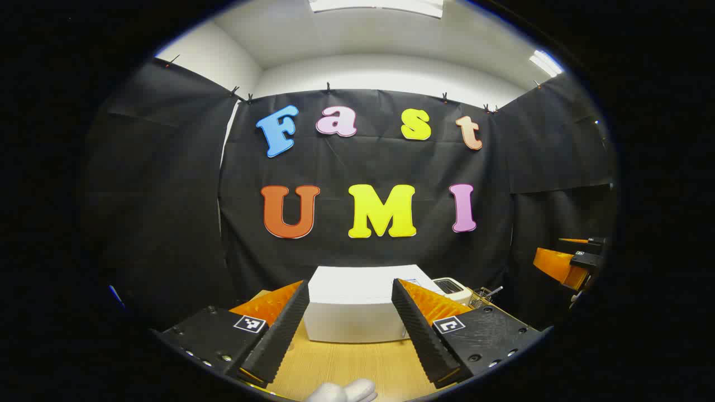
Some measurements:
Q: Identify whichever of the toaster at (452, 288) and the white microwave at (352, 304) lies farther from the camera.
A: the toaster
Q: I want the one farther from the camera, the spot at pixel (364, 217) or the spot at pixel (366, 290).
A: the spot at pixel (364, 217)
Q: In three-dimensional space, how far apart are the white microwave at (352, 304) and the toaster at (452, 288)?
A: 410 mm
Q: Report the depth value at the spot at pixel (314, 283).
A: 482 mm
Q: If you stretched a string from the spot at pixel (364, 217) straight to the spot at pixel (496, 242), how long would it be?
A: 841 mm
